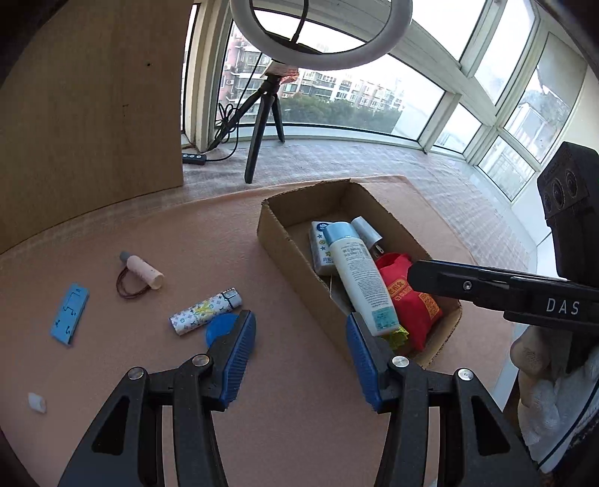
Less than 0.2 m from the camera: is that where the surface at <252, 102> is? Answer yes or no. No
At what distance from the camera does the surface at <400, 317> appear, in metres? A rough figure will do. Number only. 0.23
